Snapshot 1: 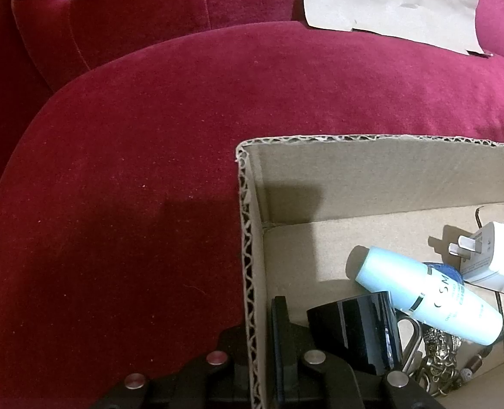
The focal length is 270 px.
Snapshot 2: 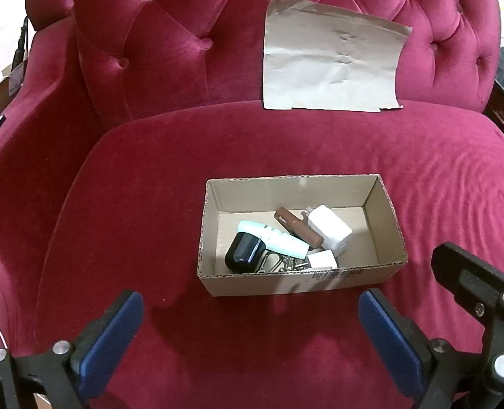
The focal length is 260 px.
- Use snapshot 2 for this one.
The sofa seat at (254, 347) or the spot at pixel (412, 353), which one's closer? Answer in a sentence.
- Pretty sure it's the spot at pixel (412, 353).
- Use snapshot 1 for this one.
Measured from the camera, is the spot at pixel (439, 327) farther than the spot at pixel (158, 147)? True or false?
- false
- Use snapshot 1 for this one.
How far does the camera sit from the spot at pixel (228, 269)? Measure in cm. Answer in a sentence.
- I'd estimate 13.4 cm.
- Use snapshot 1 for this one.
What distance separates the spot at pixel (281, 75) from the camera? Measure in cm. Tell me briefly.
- 20.8 cm from the camera.
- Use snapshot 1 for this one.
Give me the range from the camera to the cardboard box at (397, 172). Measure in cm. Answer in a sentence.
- I'd estimate 10.4 cm.
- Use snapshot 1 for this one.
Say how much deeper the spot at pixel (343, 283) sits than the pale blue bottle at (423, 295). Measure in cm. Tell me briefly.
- Estimated 3.1 cm.
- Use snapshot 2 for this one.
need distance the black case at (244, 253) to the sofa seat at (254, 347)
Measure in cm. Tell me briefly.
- Looks like 10.4 cm.
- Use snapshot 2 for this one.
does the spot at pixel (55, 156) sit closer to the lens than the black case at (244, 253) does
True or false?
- false
